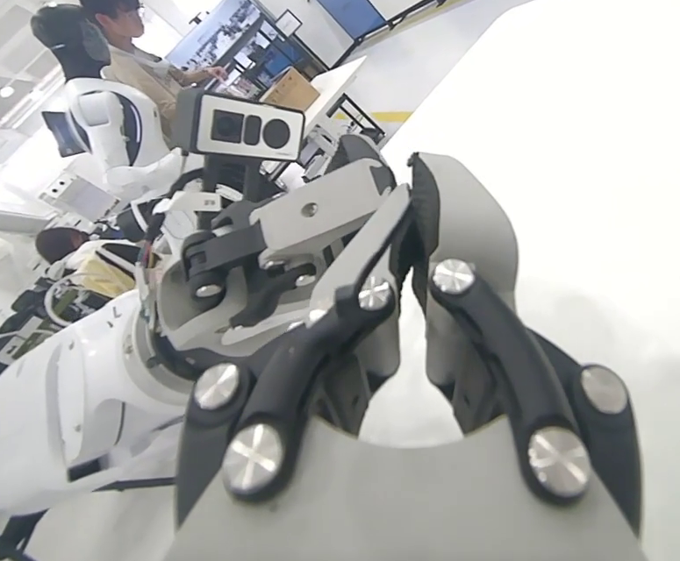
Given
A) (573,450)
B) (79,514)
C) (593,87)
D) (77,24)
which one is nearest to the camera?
(573,450)

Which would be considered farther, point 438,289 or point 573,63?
point 573,63

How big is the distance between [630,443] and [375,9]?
475.1 cm

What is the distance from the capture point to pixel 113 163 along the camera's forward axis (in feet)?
4.31

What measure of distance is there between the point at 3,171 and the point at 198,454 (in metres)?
5.96

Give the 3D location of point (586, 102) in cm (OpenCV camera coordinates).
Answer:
(21.7, -15.5, 28.4)

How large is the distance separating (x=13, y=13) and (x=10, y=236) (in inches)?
92.41

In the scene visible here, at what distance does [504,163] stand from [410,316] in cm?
16.7

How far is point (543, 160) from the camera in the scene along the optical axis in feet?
0.97

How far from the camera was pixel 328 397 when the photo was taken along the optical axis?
3.36 inches

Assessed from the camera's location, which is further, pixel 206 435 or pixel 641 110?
pixel 641 110

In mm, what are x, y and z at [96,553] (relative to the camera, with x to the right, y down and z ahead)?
(-1086, 1239, 2612)

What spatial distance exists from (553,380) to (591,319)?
0.586 ft

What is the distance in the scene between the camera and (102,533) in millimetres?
2694

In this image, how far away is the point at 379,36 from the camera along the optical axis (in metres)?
4.04

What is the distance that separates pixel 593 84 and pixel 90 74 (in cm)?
150.5

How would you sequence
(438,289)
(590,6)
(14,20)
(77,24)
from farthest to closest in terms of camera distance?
(14,20)
(77,24)
(590,6)
(438,289)

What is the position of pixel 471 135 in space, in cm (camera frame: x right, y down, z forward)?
(14.9, -16.5, 41.0)

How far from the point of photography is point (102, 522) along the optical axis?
276.4cm

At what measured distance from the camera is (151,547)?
2198 mm

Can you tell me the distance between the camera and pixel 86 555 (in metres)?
2.70

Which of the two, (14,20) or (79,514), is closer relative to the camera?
(79,514)

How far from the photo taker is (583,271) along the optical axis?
226 mm
